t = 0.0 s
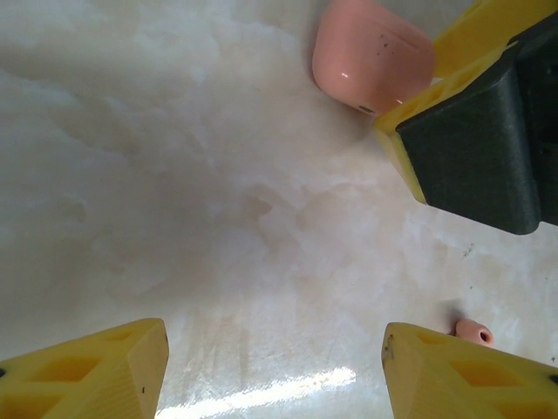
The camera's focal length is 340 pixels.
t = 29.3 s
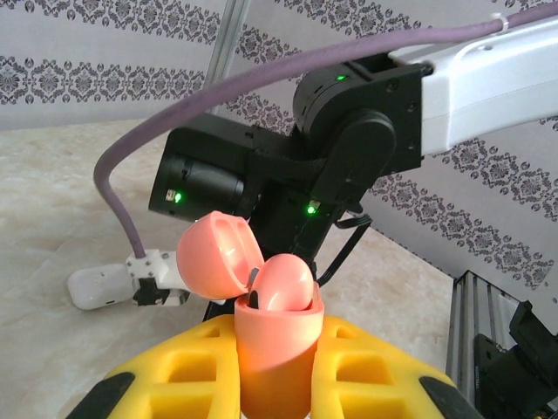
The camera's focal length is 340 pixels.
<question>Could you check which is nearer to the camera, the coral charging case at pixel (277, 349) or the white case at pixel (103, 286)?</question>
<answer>the coral charging case</answer>
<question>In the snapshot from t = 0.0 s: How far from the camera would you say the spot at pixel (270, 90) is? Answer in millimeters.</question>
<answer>145 mm</answer>
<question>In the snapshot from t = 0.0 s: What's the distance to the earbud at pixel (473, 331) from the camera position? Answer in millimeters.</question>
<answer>176 mm</answer>
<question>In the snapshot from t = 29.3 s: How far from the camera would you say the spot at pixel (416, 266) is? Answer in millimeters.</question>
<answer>646 mm</answer>
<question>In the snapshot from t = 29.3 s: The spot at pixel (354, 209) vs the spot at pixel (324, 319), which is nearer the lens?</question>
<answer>the spot at pixel (324, 319)</answer>
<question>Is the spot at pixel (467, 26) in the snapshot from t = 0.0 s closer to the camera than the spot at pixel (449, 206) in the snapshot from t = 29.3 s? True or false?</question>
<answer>true</answer>
